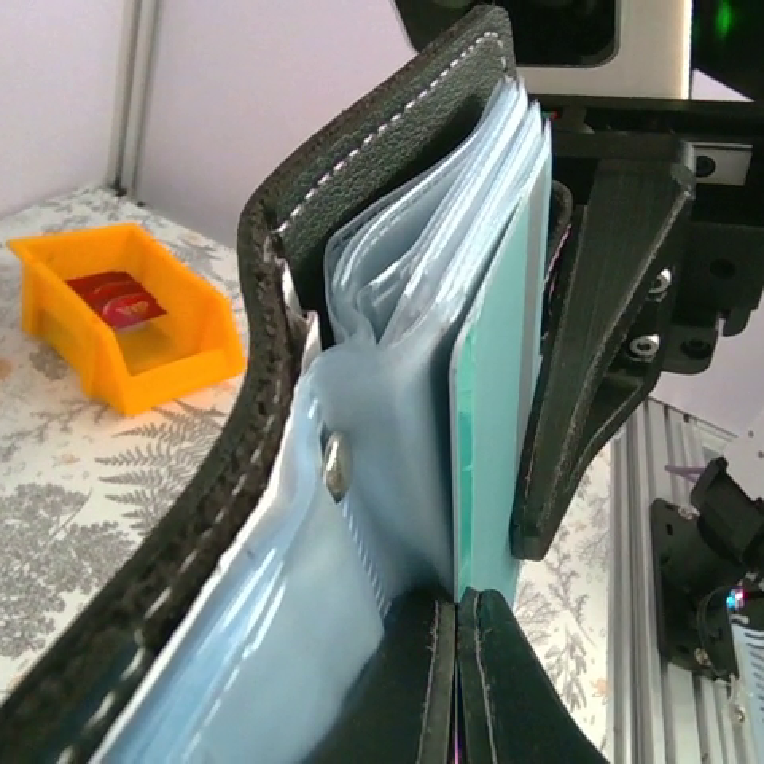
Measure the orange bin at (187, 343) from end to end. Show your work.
True size: about 17.3 cm
Edge pixels: (30, 334), (228, 302)
Apparent size = sqrt((228 - 30)^2 + (334 - 302)^2) = 201 px
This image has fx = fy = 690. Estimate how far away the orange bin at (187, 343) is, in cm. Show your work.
Depth = focal length * true size / apparent size = 690 * 17.3 / 201 = 59.4 cm
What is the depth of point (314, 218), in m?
0.076
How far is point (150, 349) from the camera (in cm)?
62.8
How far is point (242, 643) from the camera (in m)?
0.063
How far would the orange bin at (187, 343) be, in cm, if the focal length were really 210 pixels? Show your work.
Depth = focal length * true size / apparent size = 210 * 17.3 / 201 = 18.1 cm
